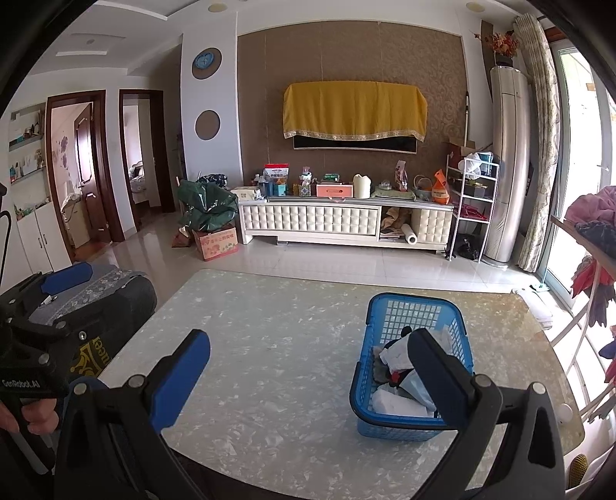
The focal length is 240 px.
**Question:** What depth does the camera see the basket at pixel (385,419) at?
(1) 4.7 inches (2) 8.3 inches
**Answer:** (2)

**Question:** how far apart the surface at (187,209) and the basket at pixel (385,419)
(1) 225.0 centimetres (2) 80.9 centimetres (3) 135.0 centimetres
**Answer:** (1)

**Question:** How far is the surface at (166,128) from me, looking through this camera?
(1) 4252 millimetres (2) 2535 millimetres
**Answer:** (2)

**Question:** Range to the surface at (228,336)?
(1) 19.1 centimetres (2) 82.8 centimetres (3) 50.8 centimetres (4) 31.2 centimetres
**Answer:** (3)

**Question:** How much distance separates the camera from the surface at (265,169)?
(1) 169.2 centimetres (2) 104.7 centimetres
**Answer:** (1)

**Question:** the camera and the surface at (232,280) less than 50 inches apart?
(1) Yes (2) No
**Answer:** (1)

